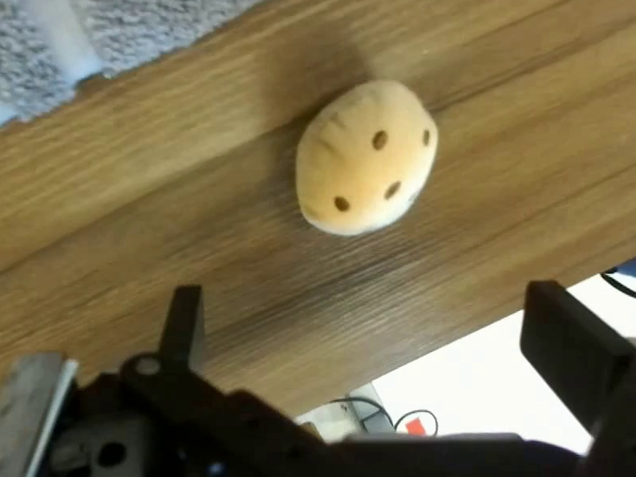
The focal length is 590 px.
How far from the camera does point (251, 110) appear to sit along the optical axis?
0.19 m

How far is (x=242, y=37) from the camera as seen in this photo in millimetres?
178

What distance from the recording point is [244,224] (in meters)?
0.22

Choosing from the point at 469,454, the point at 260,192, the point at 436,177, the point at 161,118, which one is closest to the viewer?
the point at 469,454

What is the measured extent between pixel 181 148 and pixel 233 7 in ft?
0.17

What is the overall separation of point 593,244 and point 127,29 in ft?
0.84

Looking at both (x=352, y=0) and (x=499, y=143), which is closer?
(x=352, y=0)

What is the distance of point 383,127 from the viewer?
0.579 feet

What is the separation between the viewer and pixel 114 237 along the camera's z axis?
0.669ft

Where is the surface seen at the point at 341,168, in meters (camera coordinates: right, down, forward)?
(0.007, -0.021, 0.181)

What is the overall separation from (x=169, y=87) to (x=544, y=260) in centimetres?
21.1

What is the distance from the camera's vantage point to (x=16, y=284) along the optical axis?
0.20 metres

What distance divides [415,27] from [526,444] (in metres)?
0.14

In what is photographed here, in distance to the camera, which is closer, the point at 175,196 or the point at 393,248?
the point at 175,196

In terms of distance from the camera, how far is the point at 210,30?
16.0 centimetres

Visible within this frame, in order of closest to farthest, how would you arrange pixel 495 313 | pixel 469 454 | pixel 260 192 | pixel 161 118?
1. pixel 469 454
2. pixel 161 118
3. pixel 260 192
4. pixel 495 313

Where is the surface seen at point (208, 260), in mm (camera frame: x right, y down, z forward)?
(-43, 8, 227)

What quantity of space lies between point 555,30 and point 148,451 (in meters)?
0.20

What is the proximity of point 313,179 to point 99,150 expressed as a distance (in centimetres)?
6.8

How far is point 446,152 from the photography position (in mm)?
237

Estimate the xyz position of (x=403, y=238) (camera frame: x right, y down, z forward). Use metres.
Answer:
(0.037, 0.000, 0.259)

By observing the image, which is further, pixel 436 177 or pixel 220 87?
pixel 436 177

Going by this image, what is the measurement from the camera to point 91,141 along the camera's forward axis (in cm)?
17.7
